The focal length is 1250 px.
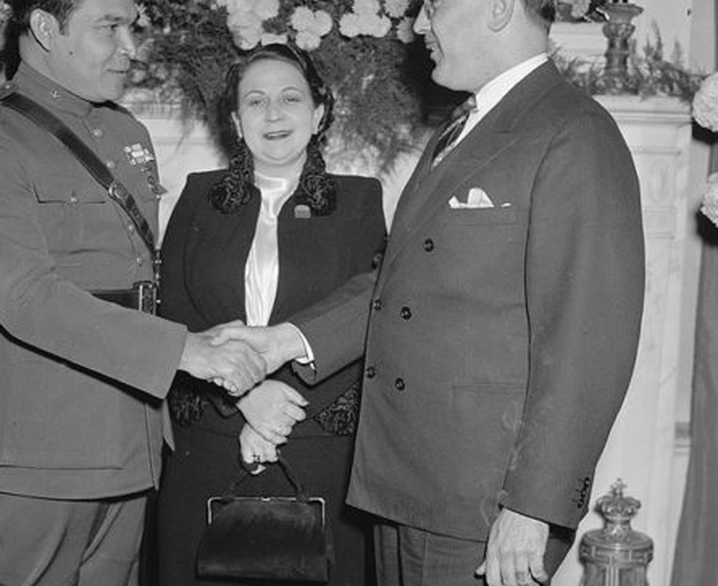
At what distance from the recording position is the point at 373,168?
154 inches

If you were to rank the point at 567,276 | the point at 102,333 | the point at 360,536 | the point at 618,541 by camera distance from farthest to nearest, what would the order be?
1. the point at 618,541
2. the point at 360,536
3. the point at 102,333
4. the point at 567,276

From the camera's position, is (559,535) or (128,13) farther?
(128,13)

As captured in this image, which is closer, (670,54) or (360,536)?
(360,536)

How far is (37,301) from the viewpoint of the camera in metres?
2.42

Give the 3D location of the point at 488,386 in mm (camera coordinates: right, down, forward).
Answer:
(228, 166, 2212)

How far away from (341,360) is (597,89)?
1464 mm

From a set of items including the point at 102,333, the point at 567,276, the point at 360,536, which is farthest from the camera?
the point at 360,536

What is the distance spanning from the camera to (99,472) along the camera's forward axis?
2.59 metres

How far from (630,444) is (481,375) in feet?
6.00

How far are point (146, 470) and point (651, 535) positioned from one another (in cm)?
198

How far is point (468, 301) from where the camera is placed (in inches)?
87.5

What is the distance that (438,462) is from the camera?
226 cm

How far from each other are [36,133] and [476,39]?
936 millimetres

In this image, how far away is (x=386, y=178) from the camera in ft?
12.9

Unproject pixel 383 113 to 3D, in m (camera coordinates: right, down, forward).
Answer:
(0.07, -0.54, 3.76)

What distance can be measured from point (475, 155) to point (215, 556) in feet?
3.49

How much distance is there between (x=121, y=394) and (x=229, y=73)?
897 mm

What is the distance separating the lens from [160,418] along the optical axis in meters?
2.80

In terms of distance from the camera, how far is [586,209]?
2098mm

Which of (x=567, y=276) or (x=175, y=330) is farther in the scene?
(x=175, y=330)

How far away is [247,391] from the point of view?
2.78 meters

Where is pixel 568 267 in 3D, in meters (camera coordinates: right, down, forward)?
(0.35, -0.04, 2.09)
